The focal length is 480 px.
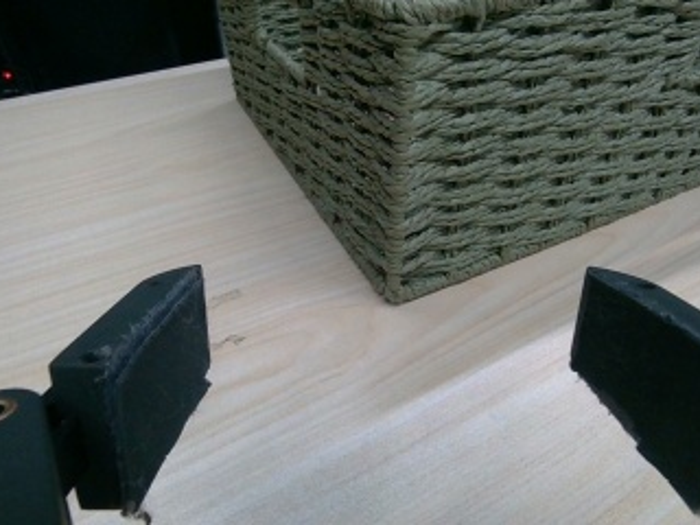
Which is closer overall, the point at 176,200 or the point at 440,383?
the point at 440,383

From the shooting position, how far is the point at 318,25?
7.93 inches

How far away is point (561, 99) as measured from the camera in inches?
7.61

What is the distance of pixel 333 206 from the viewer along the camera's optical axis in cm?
25.0

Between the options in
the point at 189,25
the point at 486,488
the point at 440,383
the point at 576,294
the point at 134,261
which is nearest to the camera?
the point at 486,488

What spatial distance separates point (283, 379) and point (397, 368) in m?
0.047

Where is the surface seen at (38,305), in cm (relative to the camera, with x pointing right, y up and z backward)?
(-15.3, -2.1, -23.1)

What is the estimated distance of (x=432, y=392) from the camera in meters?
0.190

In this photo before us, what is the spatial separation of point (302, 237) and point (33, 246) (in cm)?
15.1

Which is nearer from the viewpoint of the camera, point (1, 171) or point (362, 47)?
point (362, 47)

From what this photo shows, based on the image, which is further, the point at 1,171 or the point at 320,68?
the point at 1,171

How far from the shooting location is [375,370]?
7.80 inches

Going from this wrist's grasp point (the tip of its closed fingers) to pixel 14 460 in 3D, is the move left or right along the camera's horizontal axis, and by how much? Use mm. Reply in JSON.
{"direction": "left", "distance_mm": 47}

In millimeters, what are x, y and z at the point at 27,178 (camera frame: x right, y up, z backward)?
(-214, 56, -313)

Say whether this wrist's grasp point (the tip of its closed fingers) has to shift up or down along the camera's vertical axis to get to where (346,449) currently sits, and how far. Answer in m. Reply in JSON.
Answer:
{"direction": "down", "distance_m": 0.061}

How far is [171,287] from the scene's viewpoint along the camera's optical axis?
0.282 ft

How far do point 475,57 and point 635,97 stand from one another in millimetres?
97

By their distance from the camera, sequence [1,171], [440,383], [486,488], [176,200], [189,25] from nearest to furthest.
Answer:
[486,488]
[440,383]
[176,200]
[1,171]
[189,25]

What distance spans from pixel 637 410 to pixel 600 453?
0.336 ft

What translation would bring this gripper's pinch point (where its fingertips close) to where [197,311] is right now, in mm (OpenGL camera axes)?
(-39, -2, 21)

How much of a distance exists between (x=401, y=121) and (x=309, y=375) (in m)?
0.107

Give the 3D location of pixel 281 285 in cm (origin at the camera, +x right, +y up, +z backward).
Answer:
(-3.4, -1.1, -23.5)

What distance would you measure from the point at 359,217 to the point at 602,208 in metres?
0.131

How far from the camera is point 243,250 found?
255 millimetres

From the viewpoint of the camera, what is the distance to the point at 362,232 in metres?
0.226

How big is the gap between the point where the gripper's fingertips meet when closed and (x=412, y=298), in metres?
0.112

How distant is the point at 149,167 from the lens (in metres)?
0.317
